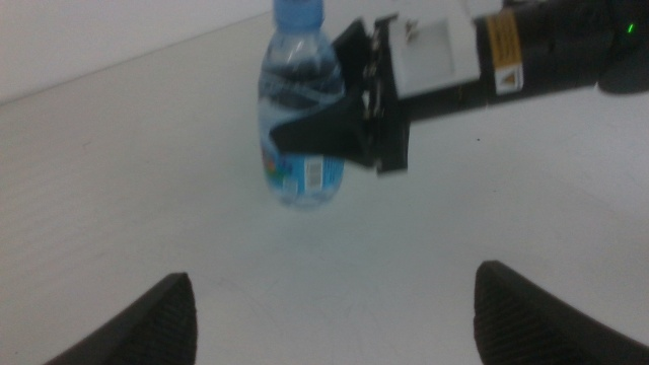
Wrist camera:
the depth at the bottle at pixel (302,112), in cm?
Estimated at 28.9 centimetres.

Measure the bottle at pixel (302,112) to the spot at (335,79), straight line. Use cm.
Just about 3.1 centimetres.

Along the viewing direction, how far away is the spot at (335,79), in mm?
Roughly 295 millimetres from the viewpoint.

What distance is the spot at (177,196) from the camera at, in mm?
It's about 447 millimetres away.

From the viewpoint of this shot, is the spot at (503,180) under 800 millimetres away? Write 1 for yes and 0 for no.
1

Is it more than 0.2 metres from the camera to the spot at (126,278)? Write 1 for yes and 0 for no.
1

